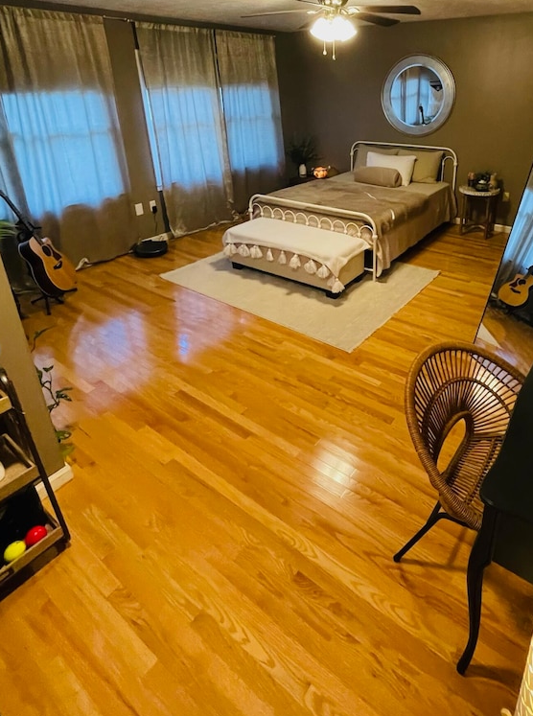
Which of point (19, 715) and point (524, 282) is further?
point (524, 282)

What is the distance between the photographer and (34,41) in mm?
3670

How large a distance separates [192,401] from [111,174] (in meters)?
3.00

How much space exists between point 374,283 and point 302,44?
12.3ft

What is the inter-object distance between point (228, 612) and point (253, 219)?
3588 millimetres

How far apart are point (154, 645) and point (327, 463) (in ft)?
3.48

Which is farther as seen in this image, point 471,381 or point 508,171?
point 508,171

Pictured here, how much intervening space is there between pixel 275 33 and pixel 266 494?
5859 mm

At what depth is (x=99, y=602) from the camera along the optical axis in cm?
162

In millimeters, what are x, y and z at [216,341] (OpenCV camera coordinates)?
(-359, -116, 3235)

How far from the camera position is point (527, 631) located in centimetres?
151

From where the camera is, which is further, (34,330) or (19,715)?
(34,330)

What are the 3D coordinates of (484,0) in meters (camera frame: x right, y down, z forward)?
(1.70, -2.80, 3.65)

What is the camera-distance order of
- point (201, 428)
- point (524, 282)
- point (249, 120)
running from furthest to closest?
point (249, 120)
point (201, 428)
point (524, 282)

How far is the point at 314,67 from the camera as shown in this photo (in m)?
5.75

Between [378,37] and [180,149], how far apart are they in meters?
2.51

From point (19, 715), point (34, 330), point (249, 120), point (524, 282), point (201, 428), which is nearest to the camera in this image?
point (19, 715)

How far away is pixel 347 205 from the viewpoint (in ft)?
13.5

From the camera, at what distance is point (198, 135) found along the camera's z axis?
16.9 ft

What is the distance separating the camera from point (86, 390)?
2.78 meters

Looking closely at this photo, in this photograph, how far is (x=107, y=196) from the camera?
179 inches

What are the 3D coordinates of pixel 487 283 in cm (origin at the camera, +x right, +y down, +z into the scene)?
(186, -63, 391)

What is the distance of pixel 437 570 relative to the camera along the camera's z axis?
1.71 metres
